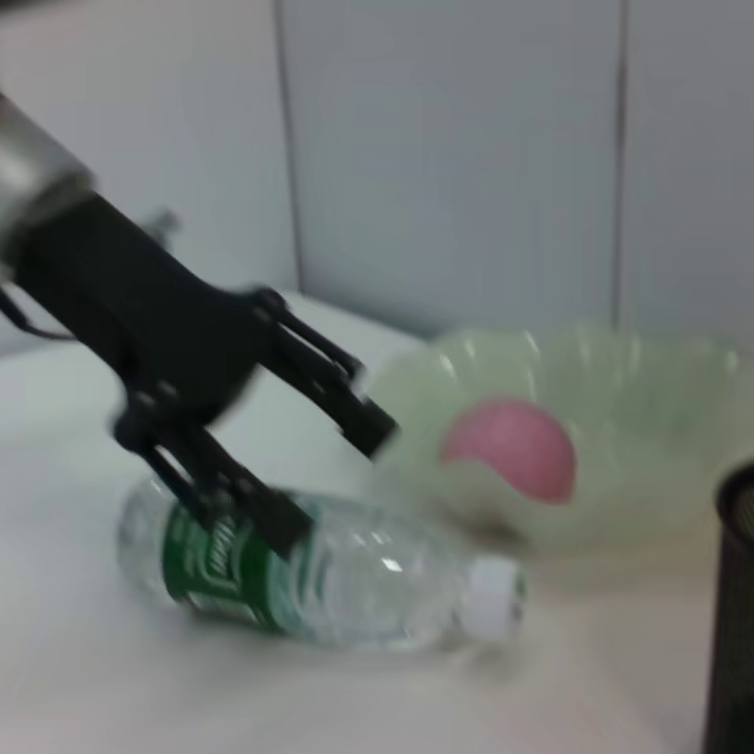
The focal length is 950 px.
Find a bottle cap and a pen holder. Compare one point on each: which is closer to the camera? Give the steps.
Bottle cap: at (494, 597), depth ≈ 36.6 cm
Pen holder: at (731, 690), depth ≈ 29.3 cm
Depths: 29.3 < 36.6
Closer to the camera: pen holder
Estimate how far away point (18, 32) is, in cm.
76.8
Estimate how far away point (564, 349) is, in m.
0.580
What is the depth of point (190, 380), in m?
0.322
